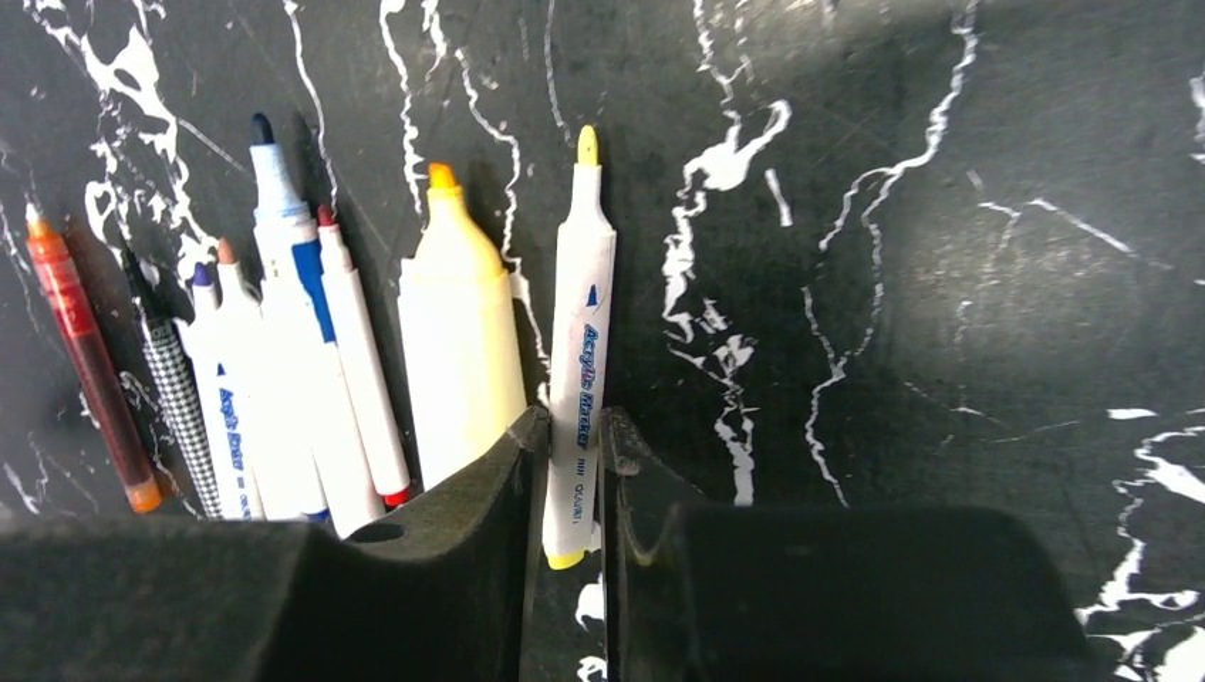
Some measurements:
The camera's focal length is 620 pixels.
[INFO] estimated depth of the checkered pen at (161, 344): 19.9cm
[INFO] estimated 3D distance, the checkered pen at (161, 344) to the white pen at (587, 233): 16.0cm
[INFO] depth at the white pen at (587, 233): 12.8cm
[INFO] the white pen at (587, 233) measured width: 1.2cm
